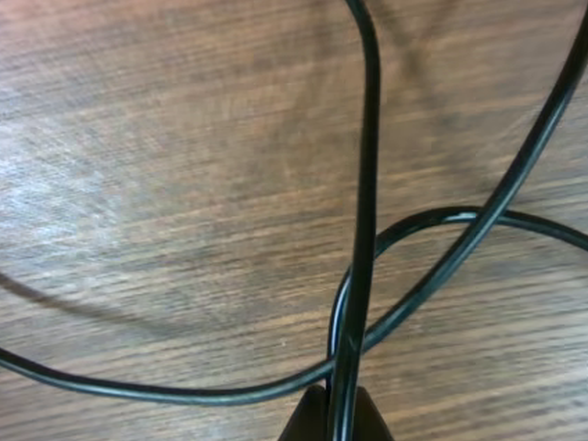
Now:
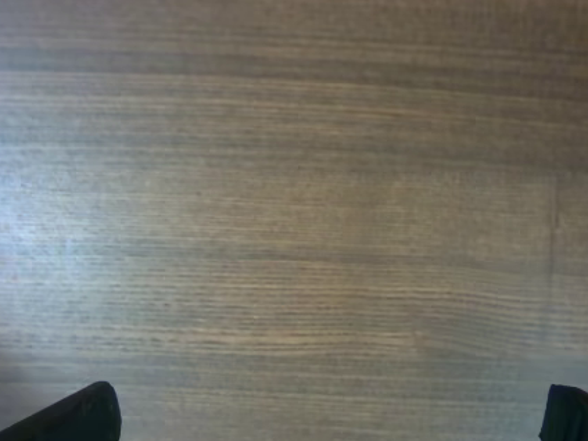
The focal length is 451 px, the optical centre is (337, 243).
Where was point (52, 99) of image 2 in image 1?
out of view
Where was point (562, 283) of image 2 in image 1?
out of view
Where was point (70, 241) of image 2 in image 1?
out of view
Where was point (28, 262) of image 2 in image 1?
out of view
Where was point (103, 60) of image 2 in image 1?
out of view
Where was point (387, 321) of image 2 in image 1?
out of view
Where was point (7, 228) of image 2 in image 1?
out of view
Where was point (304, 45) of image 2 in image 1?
out of view
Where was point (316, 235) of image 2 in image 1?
out of view
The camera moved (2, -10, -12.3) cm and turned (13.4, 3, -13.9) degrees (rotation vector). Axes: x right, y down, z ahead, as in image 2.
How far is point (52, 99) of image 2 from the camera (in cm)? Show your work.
In image 1: out of view, so can't triangulate
Depth ≈ 24.6 cm
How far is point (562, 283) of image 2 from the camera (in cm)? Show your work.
In image 1: out of view, so can't triangulate
Depth ≈ 25.2 cm
